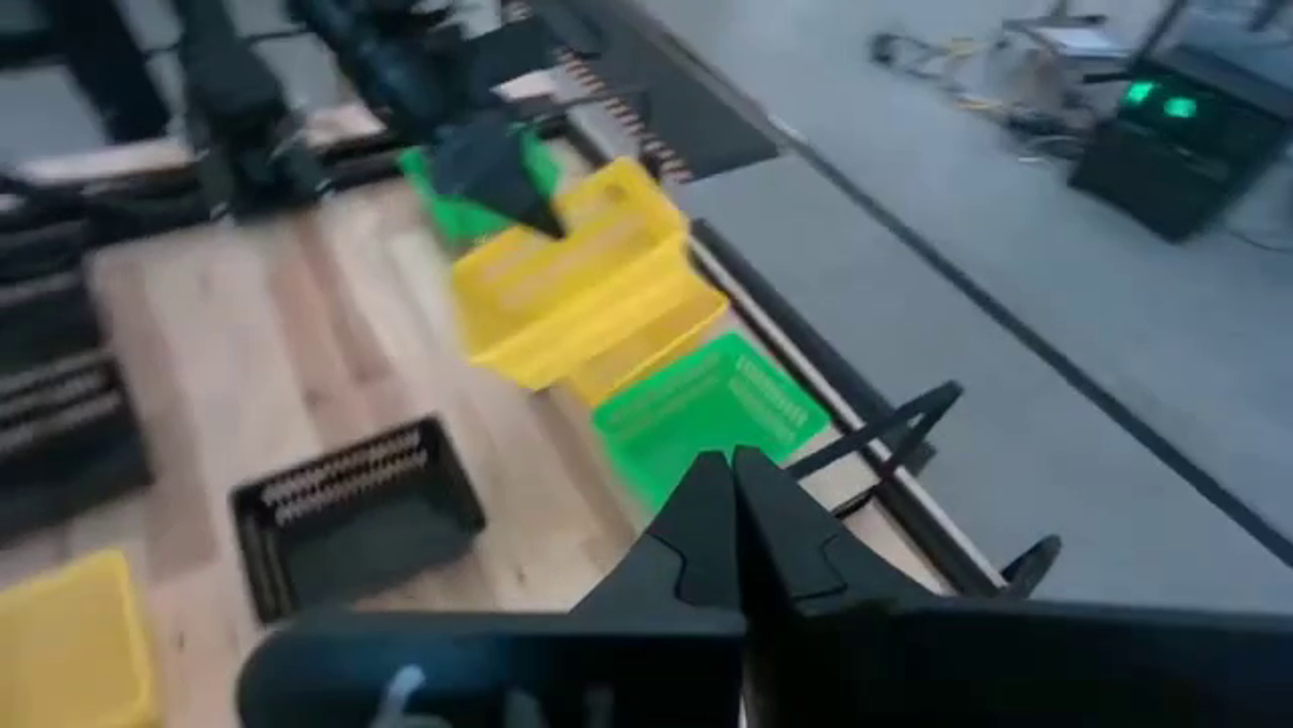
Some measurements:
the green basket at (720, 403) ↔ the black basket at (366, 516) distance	30 cm
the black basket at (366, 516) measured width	11 cm
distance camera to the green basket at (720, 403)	57 cm
